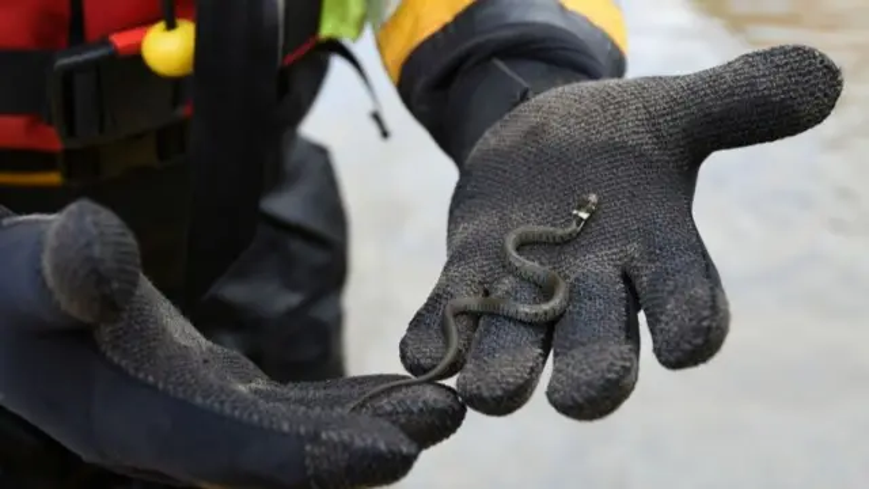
Q1. What's the yellow toggle ball's width (millimetres)? A rough figure will do. Leave out the unit.
A1. 28

Q2. Okay, and how long is the strap buckle (millimetres)? A rough figure will do. Leave out the unit.
A2. 66

Q3. Looking at the picture, what's the actual width of the strap buckle (millimetres)? A rough figure will do. Leave out the unit.
A3. 47

